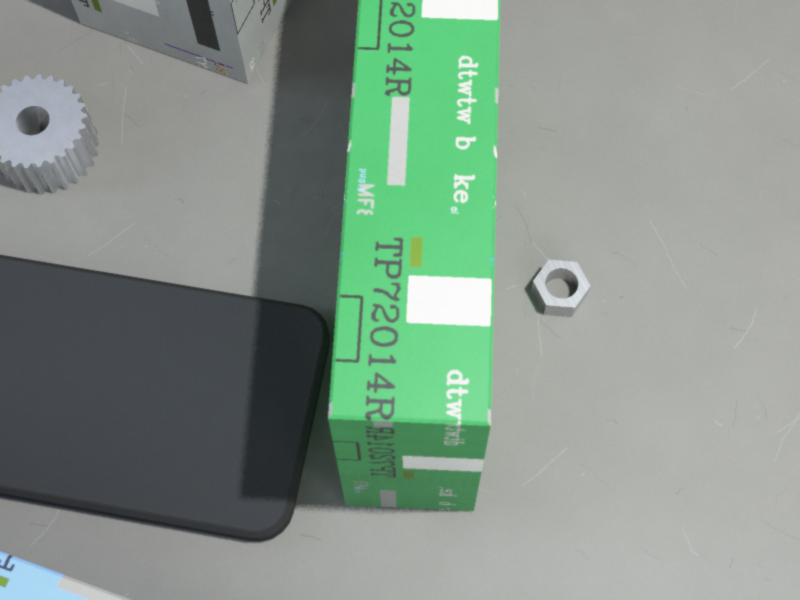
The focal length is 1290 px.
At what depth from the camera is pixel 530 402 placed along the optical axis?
16.11 inches

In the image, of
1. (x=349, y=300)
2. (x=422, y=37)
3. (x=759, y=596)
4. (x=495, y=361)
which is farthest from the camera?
(x=495, y=361)

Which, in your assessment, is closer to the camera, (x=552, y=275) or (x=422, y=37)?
(x=422, y=37)

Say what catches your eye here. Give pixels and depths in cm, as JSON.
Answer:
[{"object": "nut", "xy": [564, 273], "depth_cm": 42.1}, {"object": "gear", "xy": [44, 135], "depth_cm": 42.6}]

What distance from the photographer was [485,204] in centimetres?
33.4

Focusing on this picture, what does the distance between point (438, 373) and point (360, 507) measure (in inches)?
3.75

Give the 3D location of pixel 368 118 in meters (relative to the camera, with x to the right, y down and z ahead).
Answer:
(-0.008, -0.049, 0.344)

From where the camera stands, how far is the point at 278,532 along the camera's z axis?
1.278 feet

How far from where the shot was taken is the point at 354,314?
322 mm

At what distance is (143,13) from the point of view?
1.440 ft

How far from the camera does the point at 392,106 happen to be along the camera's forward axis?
0.345 m

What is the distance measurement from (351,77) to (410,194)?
0.133 m

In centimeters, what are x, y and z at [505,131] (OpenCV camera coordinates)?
(3.7, -5.9, 44.7)

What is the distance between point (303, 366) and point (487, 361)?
0.103 m

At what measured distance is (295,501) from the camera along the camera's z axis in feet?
1.294

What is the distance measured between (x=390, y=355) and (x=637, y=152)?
6.46 inches

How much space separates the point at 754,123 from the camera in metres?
0.447

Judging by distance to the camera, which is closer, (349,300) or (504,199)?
(349,300)
